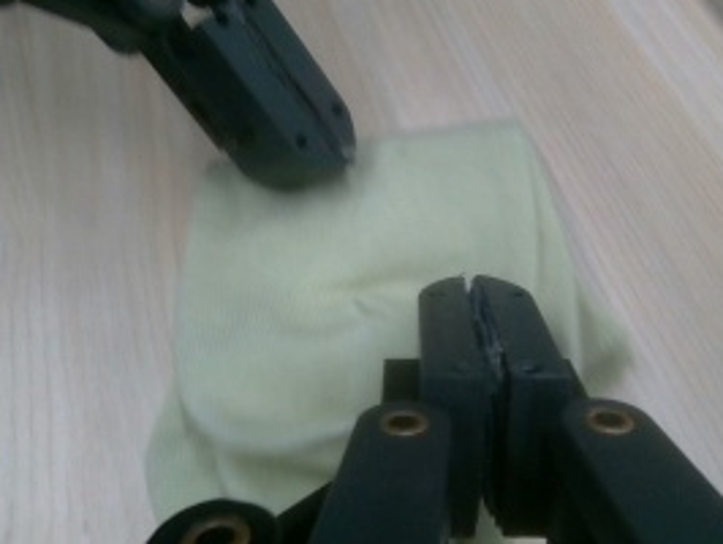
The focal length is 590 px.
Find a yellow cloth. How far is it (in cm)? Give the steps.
Pixel: (313, 262)
Endpoints: (177, 365), (560, 225)
Apparent size = sqrt((560 - 177)^2 + (365 - 225)^2) = 408 px
Physical size: about 9.8 cm
Depth = focal length * physical size / apparent size = 590 * 9.8 / 408 = 14.2 cm
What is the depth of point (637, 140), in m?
0.160
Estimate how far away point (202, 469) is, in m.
0.126
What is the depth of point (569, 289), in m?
0.140
